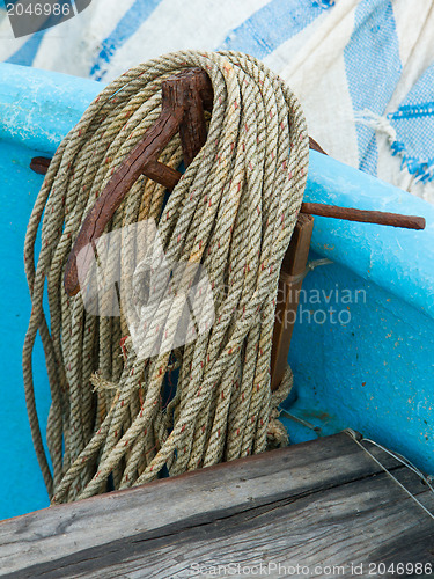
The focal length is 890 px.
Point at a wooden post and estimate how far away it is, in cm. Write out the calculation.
Position in the image: (289, 297)
Edges: (273, 389), (303, 213)
Span in pixels = sqrt((303 - 273)^2 + (389 - 213)^2) = 179 px
Physical span ≈ 21.6 cm
Distance from the camera = focal length * physical span / span in pixels = 890 * 21.6 / 179 = 107.4 cm
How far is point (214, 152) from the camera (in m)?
1.023
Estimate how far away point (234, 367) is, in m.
1.054
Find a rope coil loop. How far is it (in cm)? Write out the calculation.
Position in the image: (193, 232)
Edges: (117, 485), (225, 55)
Span in pixels = sqrt((225 - 117)^2 + (485 - 55)^2) = 443 px
Physical span ≈ 53.0 cm
Distance from the camera = focal length * physical span / span in pixels = 890 * 53.0 / 443 = 106.5 cm
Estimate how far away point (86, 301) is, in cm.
113.7
